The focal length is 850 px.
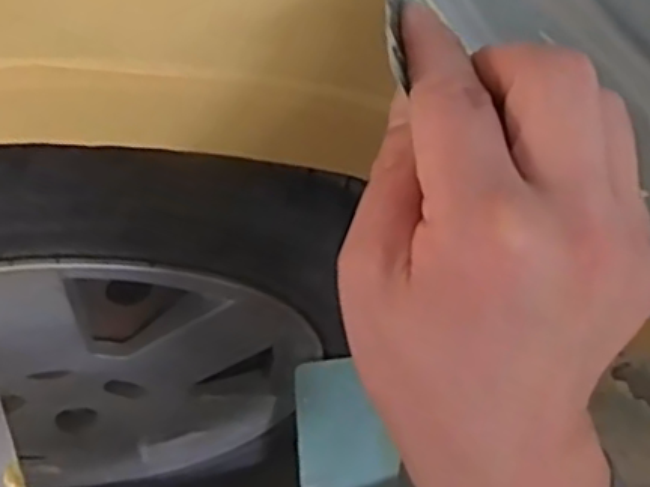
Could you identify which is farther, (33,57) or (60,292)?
(60,292)

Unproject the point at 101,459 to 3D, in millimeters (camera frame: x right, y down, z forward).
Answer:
(-215, 207, 799)

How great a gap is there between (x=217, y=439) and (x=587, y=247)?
62.3cm

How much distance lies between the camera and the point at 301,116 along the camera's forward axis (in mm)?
325

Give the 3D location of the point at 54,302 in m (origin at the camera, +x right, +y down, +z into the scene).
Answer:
(-0.174, 0.038, 0.533)

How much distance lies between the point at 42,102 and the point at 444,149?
0.534ft

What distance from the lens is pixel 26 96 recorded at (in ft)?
1.021

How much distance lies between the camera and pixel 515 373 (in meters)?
0.243

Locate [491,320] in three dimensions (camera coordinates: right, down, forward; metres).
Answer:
(0.045, 0.021, 0.233)

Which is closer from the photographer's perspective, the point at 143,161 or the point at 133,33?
the point at 133,33

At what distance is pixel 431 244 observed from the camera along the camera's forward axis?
23.4cm

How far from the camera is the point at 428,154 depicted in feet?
0.785

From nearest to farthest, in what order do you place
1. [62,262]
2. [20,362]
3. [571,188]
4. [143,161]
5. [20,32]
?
[571,188] < [20,32] < [143,161] < [62,262] < [20,362]

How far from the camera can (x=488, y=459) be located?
0.257 metres

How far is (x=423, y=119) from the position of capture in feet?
0.794

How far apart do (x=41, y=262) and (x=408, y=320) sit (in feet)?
1.025

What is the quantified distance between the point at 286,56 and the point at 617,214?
0.132m

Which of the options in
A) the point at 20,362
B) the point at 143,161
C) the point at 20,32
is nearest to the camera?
the point at 20,32

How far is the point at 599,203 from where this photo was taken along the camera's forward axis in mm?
234

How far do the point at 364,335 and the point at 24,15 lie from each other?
161 mm

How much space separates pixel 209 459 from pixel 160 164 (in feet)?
1.530

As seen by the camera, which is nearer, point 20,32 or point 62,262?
point 20,32

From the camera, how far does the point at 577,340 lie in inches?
9.63
